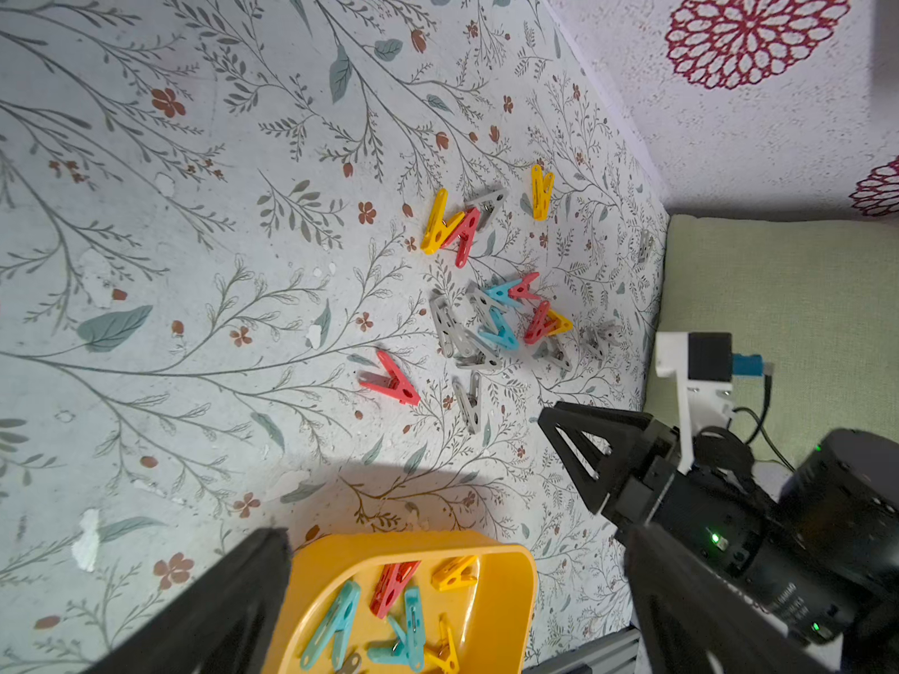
Moving straight along its axis, the tool tip reaches the level of the teal-blue clothespin at (337, 623) after 3.6 inches.
The up/down move of the end effector in its own frame that lines it up with the teal-blue clothespin at (337, 623) is 8.3 inches down.
Measured from the fingertips, the grey clothespin at (468, 399) is 10.8 inches away.
The teal clothespin at (506, 340) sits 12.2 inches from the gripper's fingertips.
From the hand's current position, the teal-blue clothespin at (337, 623) is to the left.
